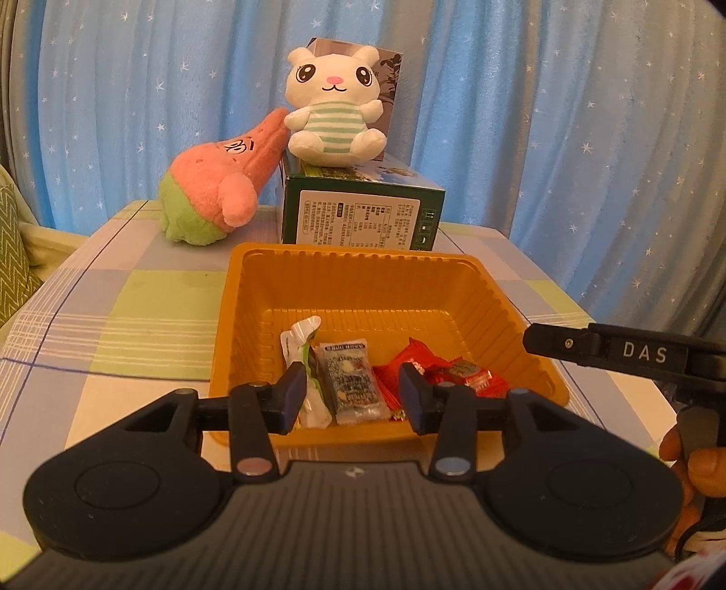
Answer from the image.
From where the picture was taken, the ribbed orange plastic tray @ (236, 317) is about 25 centimetres away.
The range from the camera to the point at (451, 330) is 38 centimetres.
Measured from the camera, the point at (578, 163) is 66 centimetres away.
The range from the camera to the point at (521, 407) is 8 centimetres.
The camera depth at the point at (185, 404) is 8 centimetres.
The camera sees the point at (366, 135) at a depth of 37 centimetres.
